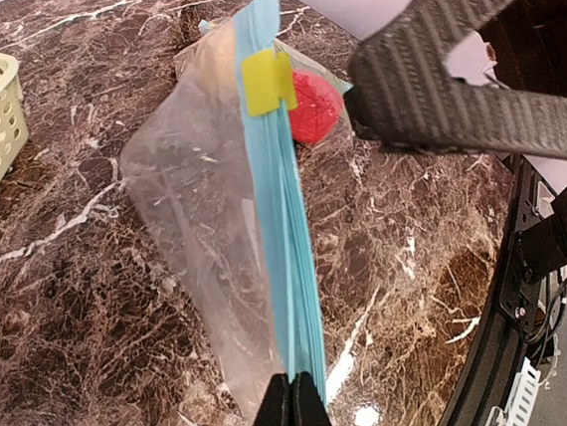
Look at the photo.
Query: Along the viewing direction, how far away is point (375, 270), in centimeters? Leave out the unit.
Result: 28.3
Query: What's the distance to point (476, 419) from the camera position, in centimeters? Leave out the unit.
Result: 24.2
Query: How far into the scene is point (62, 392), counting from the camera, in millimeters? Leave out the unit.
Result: 167
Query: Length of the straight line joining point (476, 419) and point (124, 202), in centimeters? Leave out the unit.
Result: 36.1
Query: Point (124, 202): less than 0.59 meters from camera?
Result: yes
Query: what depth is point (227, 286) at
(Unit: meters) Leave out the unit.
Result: 0.236
